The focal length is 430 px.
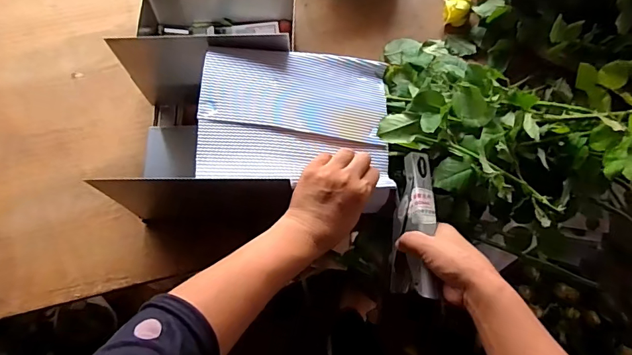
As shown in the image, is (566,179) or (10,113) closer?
(566,179)

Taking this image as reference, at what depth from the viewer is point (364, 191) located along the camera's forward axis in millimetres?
409

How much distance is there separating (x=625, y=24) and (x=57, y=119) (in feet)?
2.63

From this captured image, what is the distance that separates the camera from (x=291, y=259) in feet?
1.22

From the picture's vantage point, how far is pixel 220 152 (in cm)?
44.6

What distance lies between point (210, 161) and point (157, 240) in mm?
197

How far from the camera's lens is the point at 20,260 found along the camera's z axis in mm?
560

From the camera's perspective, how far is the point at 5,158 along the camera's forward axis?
596mm

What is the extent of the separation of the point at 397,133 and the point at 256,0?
31.5 cm

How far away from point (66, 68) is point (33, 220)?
0.23m

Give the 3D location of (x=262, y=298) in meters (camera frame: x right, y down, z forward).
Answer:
(-0.045, 0.101, 0.361)

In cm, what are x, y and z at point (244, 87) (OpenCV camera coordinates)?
(-7.7, -9.8, 47.0)

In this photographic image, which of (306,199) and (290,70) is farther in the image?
(290,70)

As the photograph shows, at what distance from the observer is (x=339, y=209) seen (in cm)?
40.3

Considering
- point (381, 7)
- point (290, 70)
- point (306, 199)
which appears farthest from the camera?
point (381, 7)

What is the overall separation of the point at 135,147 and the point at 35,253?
18.5 cm

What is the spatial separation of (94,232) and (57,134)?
0.16 m

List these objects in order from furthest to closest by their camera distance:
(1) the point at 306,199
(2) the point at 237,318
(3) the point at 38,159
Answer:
(3) the point at 38,159
(1) the point at 306,199
(2) the point at 237,318

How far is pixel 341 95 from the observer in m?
0.49

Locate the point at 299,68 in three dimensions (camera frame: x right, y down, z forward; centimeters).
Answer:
(-1.9, -12.3, 48.9)

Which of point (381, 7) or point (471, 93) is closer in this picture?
point (471, 93)

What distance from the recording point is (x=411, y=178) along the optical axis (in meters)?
0.47

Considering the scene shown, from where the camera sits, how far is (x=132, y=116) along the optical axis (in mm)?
635
